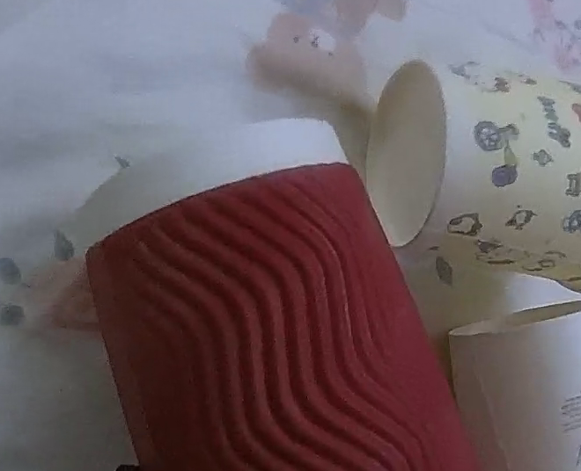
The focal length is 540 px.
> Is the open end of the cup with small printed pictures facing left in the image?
Yes, it faces left.
> I need to know: is the white paper cup at column 569, row 416 over 66 millimetres from the camera?
Yes
> Along the viewing direction, how far away is pixel column 424, row 228? (in mm) No need to be exact. Write numbers in words.
One hundred thirty millimetres
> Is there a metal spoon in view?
No, there isn't.
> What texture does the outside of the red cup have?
Wavy raised ridges
